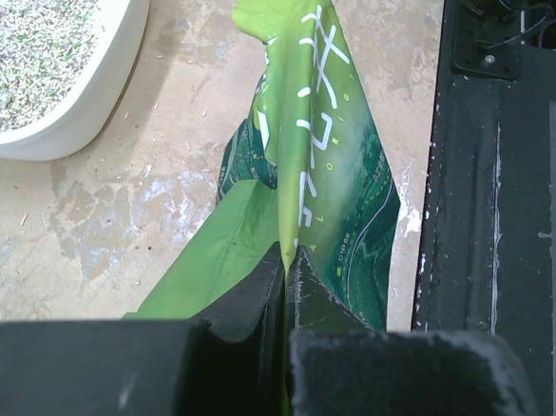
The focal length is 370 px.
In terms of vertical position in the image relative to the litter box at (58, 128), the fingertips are further down.
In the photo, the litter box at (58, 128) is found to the left of the gripper.
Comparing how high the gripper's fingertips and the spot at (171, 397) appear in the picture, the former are higher.
